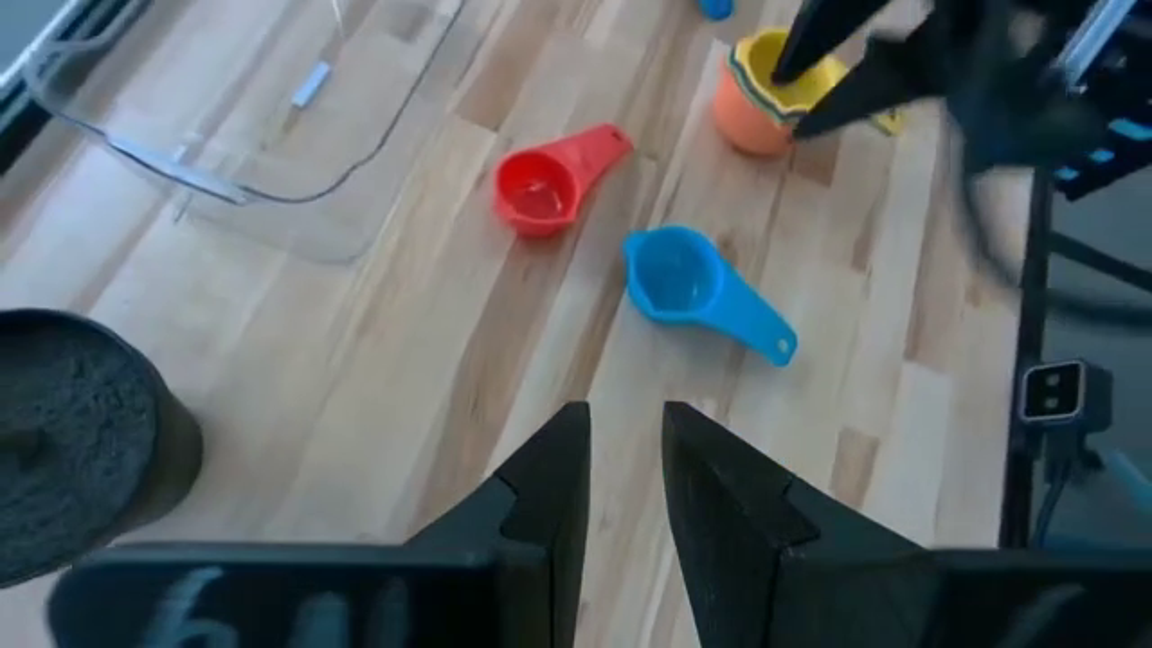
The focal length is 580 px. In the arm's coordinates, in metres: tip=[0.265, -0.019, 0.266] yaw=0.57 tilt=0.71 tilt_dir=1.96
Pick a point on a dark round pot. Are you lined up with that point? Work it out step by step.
Dark round pot: at (101, 443)
Where the gripper would land if lowered vertically: (528, 507)
Gap right in the image ≈ -0.206 m
Gap up in the image ≈ 0.022 m
Image right, in the arm's axes = (cos(yaw), sin(yaw)) = (cos(0.57), sin(0.57)) = (0.842, 0.540)
Image up, in the arm's axes = (-sin(yaw), cos(yaw)) = (-0.540, 0.842)
Move = gap right × image right + gap up × image up = -0.206 × (0.842, 0.540) + 0.022 × (-0.540, 0.842) = (-0.185, -0.093) m
New position = tip + move = (0.265, -0.019) + (-0.185, -0.093) = (0.080, -0.112) m
Length of the move = √((-0.185)² + (-0.093)²) = 0.207 m
Lined up (within 0.02 m)? 0.207 ≥ 0.02, so no
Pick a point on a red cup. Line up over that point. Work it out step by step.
Red cup: at (549, 173)
Where the gripper would land if lowered vertically: (528, 507)
Gap right in the image ≈ 0.006 m
Gap up in the image ≈ 0.232 m
Image right, in the arm's axes = (cos(yaw), sin(yaw)) = (cos(0.57), sin(0.57)) = (0.842, 0.540)
Image up, in the arm's axes = (-sin(yaw), cos(yaw)) = (-0.540, 0.842)
Move = gap right × image right + gap up × image up = 0.006 × (0.842, 0.540) + 0.232 × (-0.540, 0.842) = (-0.120, 0.199) m
New position = tip + move = (0.265, -0.019) + (-0.120, 0.199) = (0.145, 0.180) m
Length of the move = √((-0.120)² + 0.199²) = 0.232 m
Lined up to begin with (within 0.02 m)? 0.232 ≥ 0.02, so no
